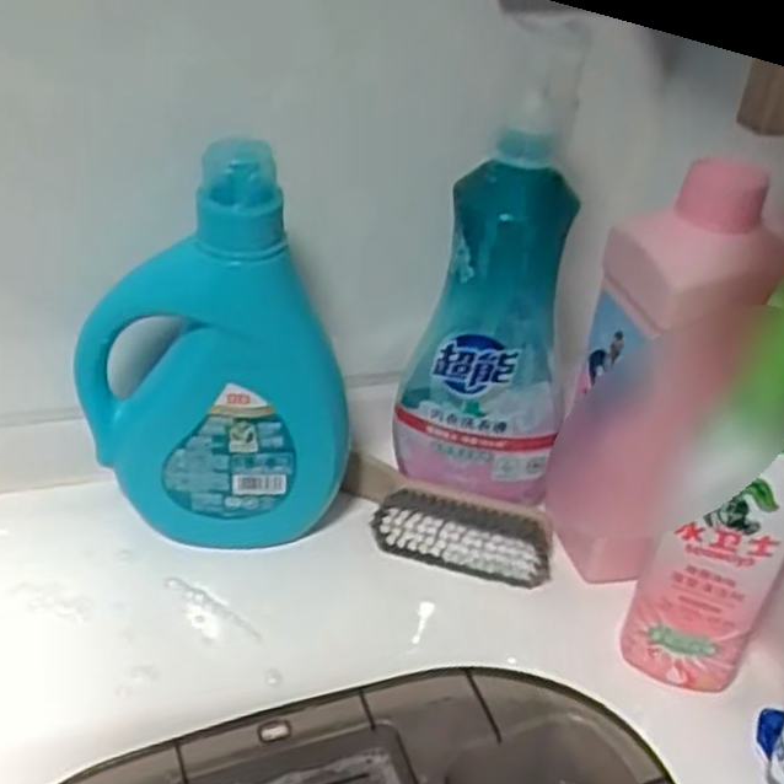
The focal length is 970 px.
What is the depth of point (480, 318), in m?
0.53
